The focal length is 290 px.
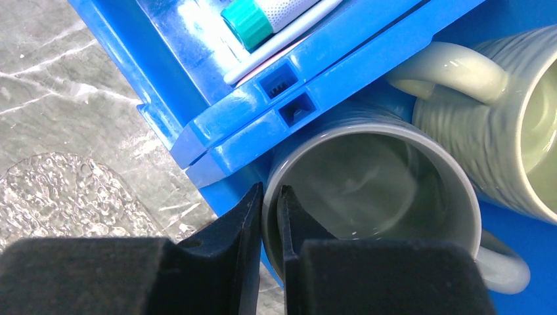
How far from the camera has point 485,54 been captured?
0.472 ft

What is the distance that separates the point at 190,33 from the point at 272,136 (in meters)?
0.136

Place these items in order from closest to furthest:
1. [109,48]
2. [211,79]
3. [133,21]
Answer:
[109,48], [133,21], [211,79]

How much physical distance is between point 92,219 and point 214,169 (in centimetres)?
16.8

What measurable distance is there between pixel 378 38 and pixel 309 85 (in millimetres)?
26

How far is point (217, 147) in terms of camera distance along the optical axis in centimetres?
9.5

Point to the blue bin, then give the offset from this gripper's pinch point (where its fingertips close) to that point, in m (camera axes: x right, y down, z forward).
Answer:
[217, 130], offset (-0.016, -0.027, -0.056)

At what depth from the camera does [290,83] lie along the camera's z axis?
94 millimetres

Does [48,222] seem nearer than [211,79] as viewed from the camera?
No

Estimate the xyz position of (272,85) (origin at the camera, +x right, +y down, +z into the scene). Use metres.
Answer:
(-0.004, -0.023, 0.092)

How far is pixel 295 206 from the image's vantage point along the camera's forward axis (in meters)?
0.111

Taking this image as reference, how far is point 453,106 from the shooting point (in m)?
0.149

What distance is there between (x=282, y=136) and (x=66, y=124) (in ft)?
0.631

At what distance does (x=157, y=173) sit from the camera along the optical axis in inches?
8.25

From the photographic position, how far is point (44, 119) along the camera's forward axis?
203mm

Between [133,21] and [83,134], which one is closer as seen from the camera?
[133,21]

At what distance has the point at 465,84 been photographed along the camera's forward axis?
12.1 cm

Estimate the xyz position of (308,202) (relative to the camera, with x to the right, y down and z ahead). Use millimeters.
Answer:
(16, 30, 185)

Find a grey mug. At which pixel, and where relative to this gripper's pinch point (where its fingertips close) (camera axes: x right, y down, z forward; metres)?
[368,183], offset (0.060, -0.001, 0.034)
